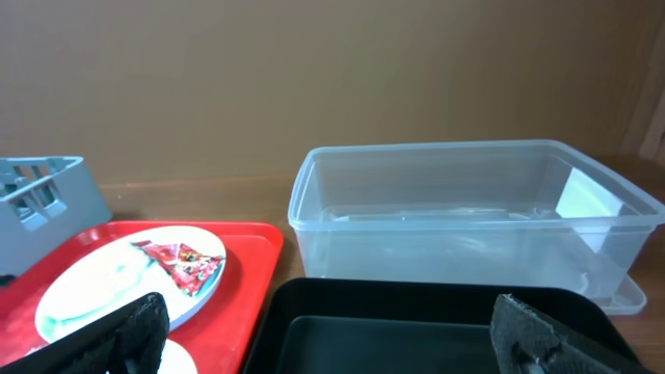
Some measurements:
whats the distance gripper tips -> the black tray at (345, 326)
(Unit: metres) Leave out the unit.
0.236
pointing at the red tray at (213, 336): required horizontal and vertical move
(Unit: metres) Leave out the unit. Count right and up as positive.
[-0.109, -0.186]
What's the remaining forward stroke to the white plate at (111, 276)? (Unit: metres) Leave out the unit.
0.235
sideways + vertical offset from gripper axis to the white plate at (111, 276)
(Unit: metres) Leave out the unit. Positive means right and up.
[-0.254, -0.185]
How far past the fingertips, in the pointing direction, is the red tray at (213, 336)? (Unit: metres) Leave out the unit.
0.154
